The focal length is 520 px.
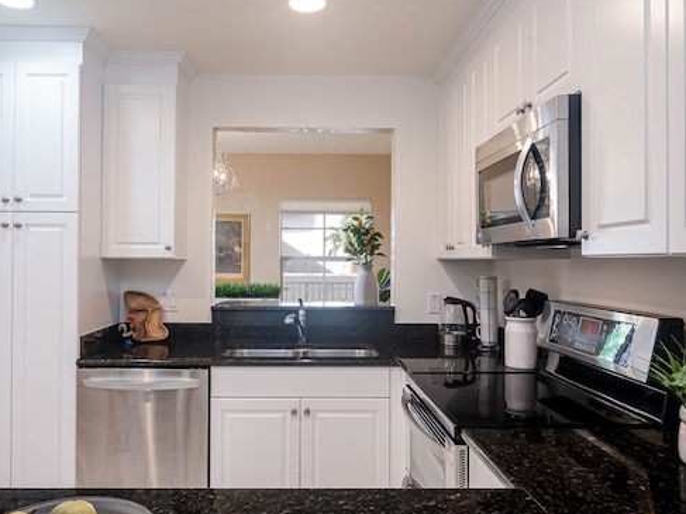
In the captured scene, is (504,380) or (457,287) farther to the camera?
(457,287)

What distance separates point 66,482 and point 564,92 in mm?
2574

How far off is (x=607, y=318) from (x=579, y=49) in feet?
2.79

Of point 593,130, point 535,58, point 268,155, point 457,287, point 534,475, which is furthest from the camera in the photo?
point 268,155

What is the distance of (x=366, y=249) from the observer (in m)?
3.20

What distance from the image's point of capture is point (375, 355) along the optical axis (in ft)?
8.93

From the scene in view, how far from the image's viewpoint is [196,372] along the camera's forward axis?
2.40 metres

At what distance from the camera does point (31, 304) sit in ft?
7.65

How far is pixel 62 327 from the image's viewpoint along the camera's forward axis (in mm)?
2353

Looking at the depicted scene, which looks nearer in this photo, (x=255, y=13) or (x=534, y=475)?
(x=534, y=475)

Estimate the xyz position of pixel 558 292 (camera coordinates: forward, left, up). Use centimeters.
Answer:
(232, -93, -15)

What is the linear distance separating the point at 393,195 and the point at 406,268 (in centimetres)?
44

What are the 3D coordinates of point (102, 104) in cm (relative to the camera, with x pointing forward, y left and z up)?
(264, 126, 80)

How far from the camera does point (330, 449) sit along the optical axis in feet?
8.05

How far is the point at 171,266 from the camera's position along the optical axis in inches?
117

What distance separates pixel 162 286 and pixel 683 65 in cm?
262

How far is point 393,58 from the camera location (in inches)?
108

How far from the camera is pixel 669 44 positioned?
1.12 m

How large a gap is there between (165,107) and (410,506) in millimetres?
2406

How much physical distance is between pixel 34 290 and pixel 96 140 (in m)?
0.81

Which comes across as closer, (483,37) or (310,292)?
(483,37)

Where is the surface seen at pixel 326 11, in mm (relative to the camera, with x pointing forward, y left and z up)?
(2191, 74, 1040)

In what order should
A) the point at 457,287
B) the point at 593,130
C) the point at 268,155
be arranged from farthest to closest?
the point at 268,155
the point at 457,287
the point at 593,130
